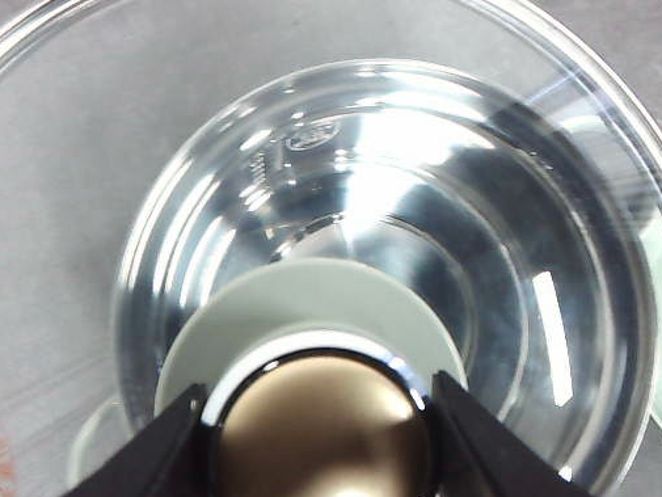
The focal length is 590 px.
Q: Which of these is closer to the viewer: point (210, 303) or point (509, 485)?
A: point (509, 485)
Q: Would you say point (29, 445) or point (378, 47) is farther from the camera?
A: point (378, 47)
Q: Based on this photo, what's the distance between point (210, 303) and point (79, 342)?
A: 29.8cm
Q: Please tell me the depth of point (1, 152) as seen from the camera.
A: 40.5cm
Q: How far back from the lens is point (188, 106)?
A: 41.9cm
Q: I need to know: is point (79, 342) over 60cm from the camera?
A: no
